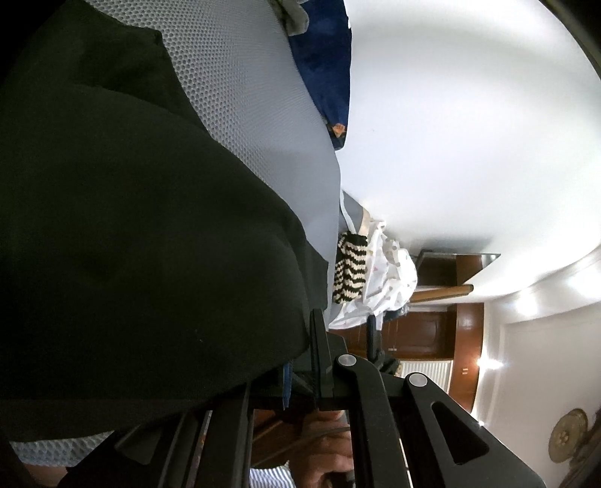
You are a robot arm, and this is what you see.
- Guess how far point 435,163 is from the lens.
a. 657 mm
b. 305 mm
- a.
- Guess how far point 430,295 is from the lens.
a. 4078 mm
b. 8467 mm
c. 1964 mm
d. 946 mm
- c.
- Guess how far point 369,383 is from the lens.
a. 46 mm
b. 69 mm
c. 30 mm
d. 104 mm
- b.
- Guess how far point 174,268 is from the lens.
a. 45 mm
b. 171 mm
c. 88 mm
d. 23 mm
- c.
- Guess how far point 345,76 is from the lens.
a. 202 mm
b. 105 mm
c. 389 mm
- c.
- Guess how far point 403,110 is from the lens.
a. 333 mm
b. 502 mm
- b.
